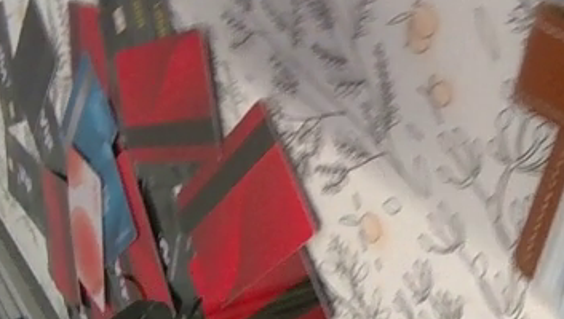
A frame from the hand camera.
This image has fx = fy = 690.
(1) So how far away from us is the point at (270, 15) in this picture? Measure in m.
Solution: It's about 0.241 m away.
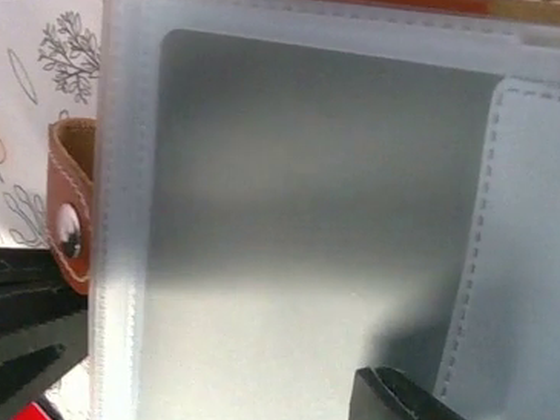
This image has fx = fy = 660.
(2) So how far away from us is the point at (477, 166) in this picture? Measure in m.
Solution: It's about 0.084 m away.
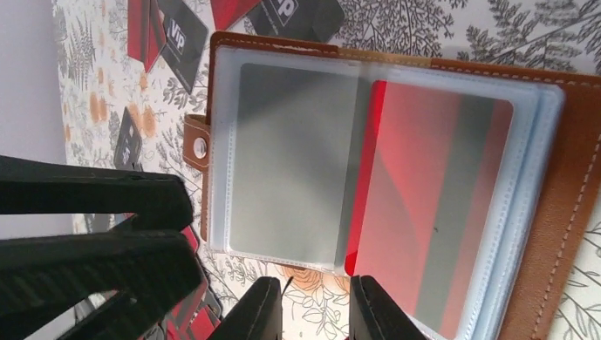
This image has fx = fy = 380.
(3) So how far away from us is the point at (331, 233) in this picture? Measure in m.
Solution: It's about 0.165 m away.
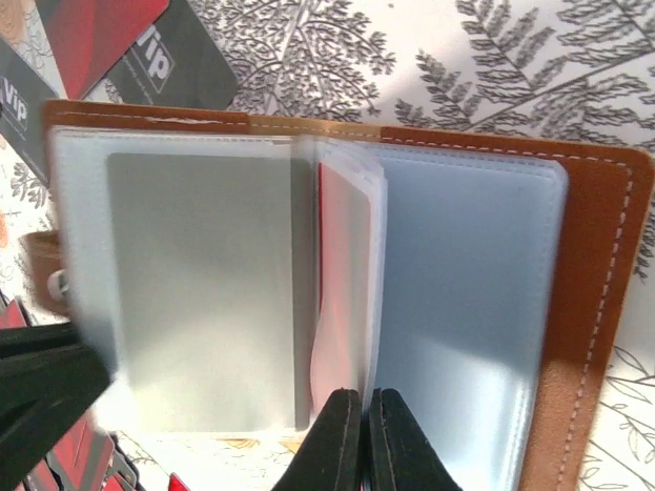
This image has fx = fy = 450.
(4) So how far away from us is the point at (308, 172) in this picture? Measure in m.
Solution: It's about 0.115 m away.
